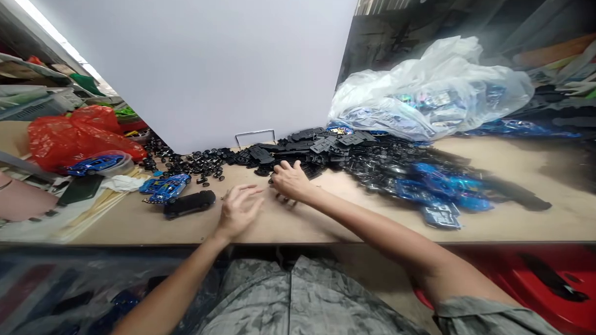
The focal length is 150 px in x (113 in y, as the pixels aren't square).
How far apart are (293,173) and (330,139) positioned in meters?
0.287

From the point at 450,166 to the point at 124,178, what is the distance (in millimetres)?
1009

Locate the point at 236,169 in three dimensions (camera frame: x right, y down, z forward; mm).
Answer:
(-214, 7, 501)

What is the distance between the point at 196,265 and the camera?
239mm

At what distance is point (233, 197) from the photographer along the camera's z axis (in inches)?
11.82

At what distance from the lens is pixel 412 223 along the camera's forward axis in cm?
40.7

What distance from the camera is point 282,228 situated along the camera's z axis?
1.150 feet

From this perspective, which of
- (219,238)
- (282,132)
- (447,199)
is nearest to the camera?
(219,238)

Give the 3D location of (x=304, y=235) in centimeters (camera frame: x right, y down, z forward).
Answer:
(1.1, 20.3, 34.6)

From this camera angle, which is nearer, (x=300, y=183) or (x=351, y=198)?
(x=300, y=183)

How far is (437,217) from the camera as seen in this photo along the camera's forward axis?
0.420 meters

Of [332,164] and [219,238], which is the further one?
[332,164]

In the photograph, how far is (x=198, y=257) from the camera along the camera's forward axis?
0.244 meters

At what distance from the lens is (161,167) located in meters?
0.481

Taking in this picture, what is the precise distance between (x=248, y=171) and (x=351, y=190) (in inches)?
12.81

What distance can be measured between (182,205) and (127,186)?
227mm

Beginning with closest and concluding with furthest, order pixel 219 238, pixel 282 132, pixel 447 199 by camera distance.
1. pixel 219 238
2. pixel 447 199
3. pixel 282 132

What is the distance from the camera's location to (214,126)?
554 mm

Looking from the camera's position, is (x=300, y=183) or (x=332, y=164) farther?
(x=332, y=164)

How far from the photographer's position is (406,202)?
1.486 feet

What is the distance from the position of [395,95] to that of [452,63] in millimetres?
286

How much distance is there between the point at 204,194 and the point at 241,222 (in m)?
0.175

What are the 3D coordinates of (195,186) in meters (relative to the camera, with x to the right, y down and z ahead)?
(-0.320, 0.080, 0.430)
